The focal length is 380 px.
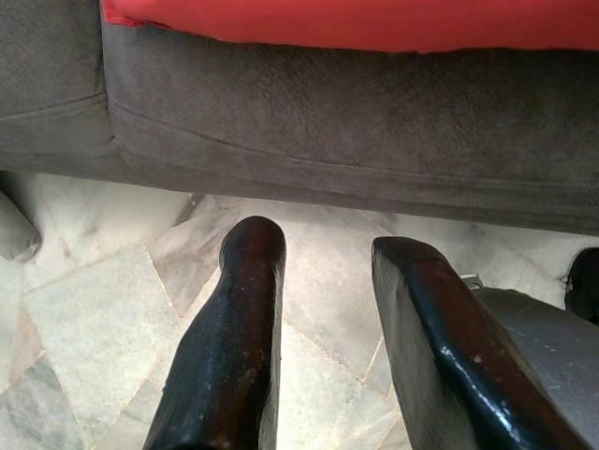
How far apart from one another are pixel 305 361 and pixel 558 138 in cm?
51.9

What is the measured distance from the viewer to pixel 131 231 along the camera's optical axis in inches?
27.73

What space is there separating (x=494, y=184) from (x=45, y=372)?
85.2 centimetres

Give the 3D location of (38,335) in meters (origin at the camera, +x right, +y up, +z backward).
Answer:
(-0.519, -0.221, -0.738)

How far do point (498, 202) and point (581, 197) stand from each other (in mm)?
48

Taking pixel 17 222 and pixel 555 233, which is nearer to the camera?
pixel 555 233

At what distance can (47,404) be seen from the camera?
725 millimetres

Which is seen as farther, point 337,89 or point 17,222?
point 17,222

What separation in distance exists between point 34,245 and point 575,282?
0.96 meters

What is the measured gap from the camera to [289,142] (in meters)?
0.25

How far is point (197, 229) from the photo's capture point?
2.234 ft

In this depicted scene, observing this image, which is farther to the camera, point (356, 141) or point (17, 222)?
point (17, 222)

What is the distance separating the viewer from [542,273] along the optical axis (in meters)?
0.58

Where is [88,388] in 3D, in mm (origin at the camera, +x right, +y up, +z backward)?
(-407, -314, -712)

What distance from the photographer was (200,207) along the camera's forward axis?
26.85 inches

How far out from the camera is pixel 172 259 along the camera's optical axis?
27.01 inches

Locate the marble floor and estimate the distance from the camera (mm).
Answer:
(85, 309), 716 mm

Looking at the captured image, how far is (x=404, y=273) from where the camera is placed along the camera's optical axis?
74mm
